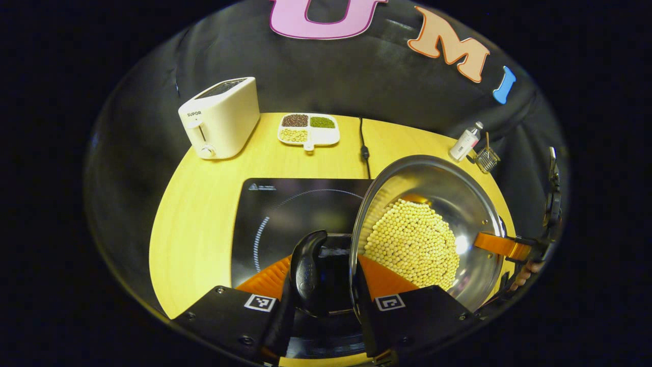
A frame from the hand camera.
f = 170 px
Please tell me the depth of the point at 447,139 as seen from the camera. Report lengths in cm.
52.0
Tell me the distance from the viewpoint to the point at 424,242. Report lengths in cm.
18.2
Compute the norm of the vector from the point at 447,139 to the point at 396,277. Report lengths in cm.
69.9
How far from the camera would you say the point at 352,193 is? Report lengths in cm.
24.4
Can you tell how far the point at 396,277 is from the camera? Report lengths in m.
0.088
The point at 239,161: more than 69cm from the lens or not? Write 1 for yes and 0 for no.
0
